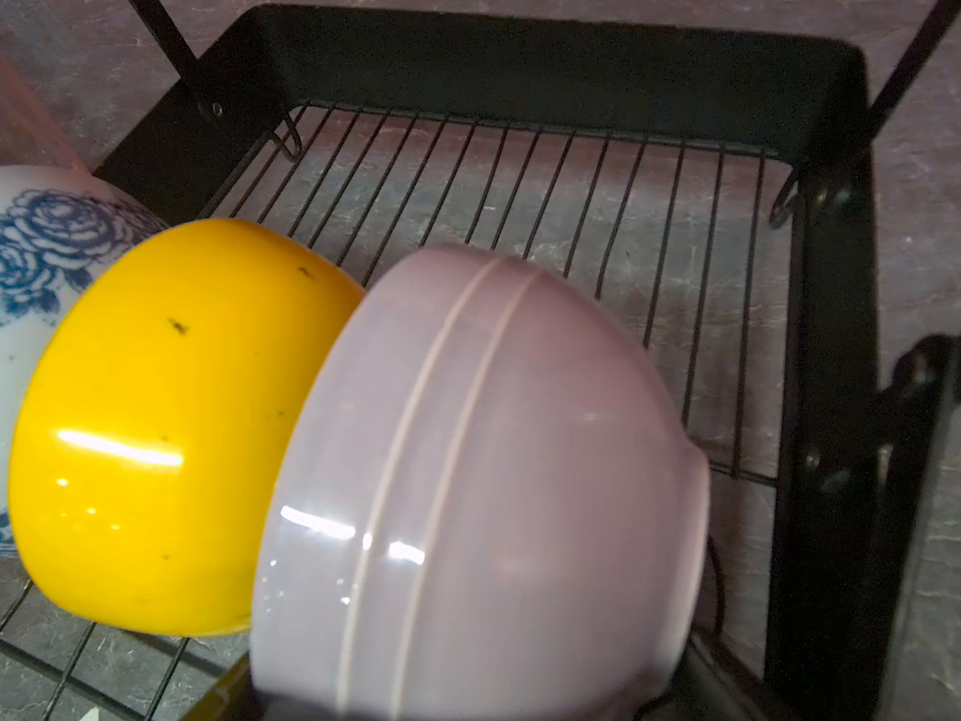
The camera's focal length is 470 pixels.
Could you tell me the side and height adjustment to line the gripper up with the yellow bowl at pixel column 180, row 362? No need to be exact.
=> left by 6 cm, then up by 5 cm
the depth at the white bowl at pixel column 482, row 557? No need to be exact.
=> around 7 cm
Sideways and up-down adjustment to point the claw at the white bowl at pixel column 482, row 557? No need to be exact.
=> right by 0 cm, then up by 4 cm
